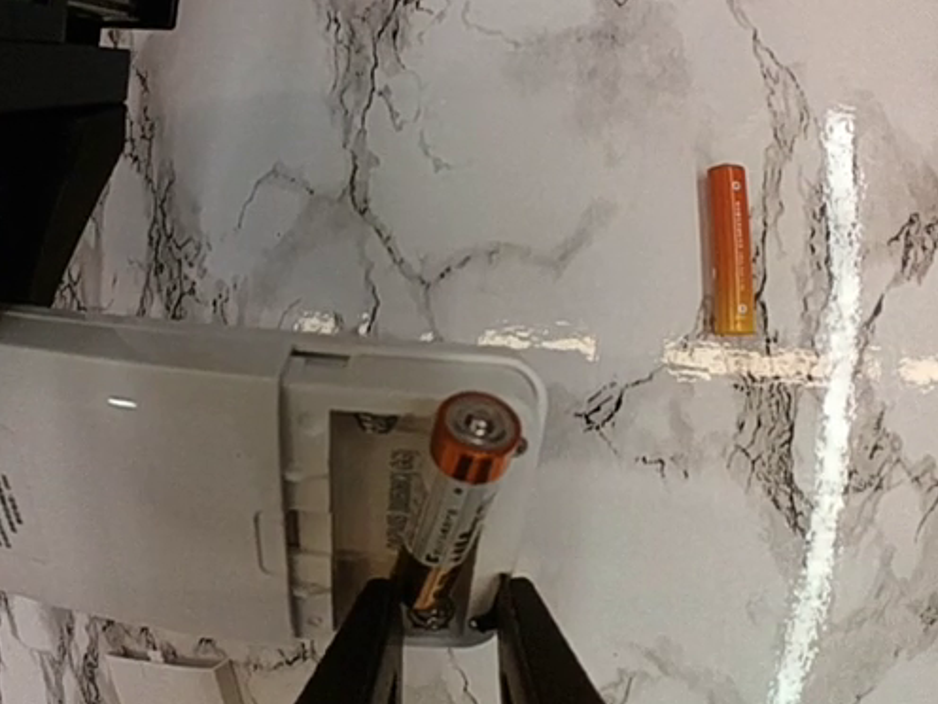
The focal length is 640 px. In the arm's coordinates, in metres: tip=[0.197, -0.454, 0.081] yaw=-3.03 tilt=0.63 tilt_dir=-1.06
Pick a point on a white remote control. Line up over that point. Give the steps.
White remote control: at (131, 468)
Going straight down, the gripper lands at: (449, 606)
Gap right in the image ≈ -0.037 m
Gap up in the image ≈ 0.024 m
Image right, in the arm's axes = (cos(yaw), sin(yaw)) = (cos(-3.03), sin(-3.03)) = (-0.994, -0.111)
Image up, in the arm's axes = (-sin(yaw), cos(yaw)) = (0.111, -0.994)
Move = gap right · image right + gap up · image up = -0.037 · (-0.994, -0.111) + 0.024 · (0.111, -0.994) = (0.039, -0.020) m
New position = tip + move = (0.197, -0.454) + (0.039, -0.020) = (0.236, -0.474) m
Length of the move = √(0.039² + (-0.020)²) = 0.044 m
Already lined up (within 0.02 m)? 0.044 ≥ 0.02, so no
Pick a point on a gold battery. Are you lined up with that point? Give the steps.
Gold battery: at (452, 491)
Going straight down, the gripper lands at: (449, 606)
Gap right in the image ≈ 0.008 m
Gap up in the image ≈ 0.023 m
Image right, in the arm's axes = (cos(yaw), sin(yaw)) = (cos(-3.03), sin(-3.03)) = (-0.994, -0.111)
Image up, in the arm's axes = (-sin(yaw), cos(yaw)) = (0.111, -0.994)
Move = gap right · image right + gap up · image up = 0.008 · (-0.994, -0.111) + 0.023 · (0.111, -0.994) = (-0.005, -0.024) m
New position = tip + move = (0.197, -0.454) + (-0.005, -0.024) = (0.192, -0.478) m
Length of the move = √((-0.005)² + (-0.024)²) = 0.025 m
Lined up (within 0.02 m)? 0.025 ≥ 0.02, so no
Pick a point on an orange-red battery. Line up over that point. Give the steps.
Orange-red battery: at (730, 250)
Going straight down, the gripper lands at: (449, 606)
Gap right in the image ≈ 0.057 m
Gap up in the image ≈ 0.065 m
Image right, in the arm's axes = (cos(yaw), sin(yaw)) = (cos(-3.03), sin(-3.03)) = (-0.994, -0.111)
Image up, in the arm's axes = (-sin(yaw), cos(yaw)) = (0.111, -0.994)
Move = gap right · image right + gap up · image up = 0.057 · (-0.994, -0.111) + 0.065 · (0.111, -0.994) = (-0.049, -0.071) m
New position = tip + move = (0.197, -0.454) + (-0.049, -0.071) = (0.148, -0.525) m
Length of the move = √((-0.049)² + (-0.071)²) = 0.086 m
Already lined up (within 0.02 m)? 0.086 ≥ 0.02, so no
